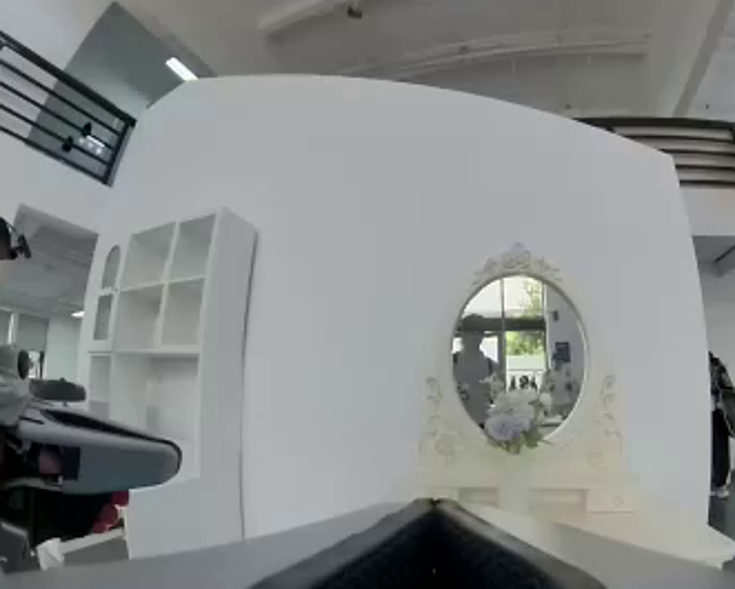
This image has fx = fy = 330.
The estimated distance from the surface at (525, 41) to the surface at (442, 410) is 211.4 inches.
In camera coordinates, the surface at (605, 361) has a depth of 33.6 inches.
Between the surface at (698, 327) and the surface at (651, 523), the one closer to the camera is the surface at (651, 523).
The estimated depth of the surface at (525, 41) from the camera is 155.3 inches.
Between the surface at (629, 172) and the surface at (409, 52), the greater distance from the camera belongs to the surface at (409, 52).
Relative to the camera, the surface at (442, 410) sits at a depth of 40.0 inches.
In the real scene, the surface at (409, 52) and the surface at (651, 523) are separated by 228.3 inches, point to point.
